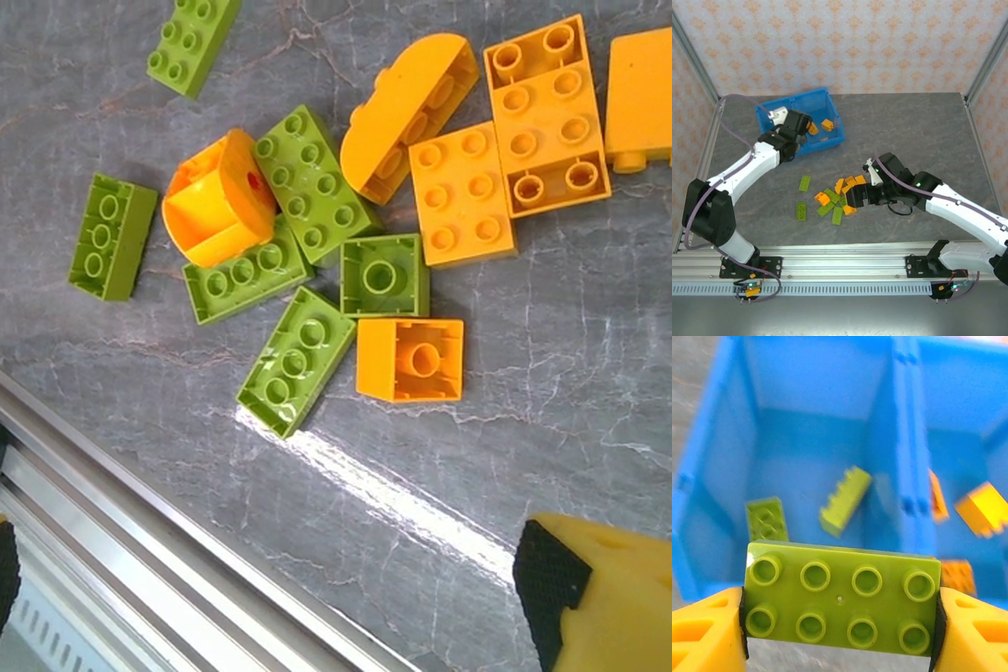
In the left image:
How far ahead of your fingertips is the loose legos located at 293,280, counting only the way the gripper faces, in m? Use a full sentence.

The gripper's remaining advance to be level with the loose legos located at 293,280 is 0.161 metres.

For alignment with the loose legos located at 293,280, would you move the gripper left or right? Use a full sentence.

Compared with the jaws, the loose legos located at 293,280 is off to the right.

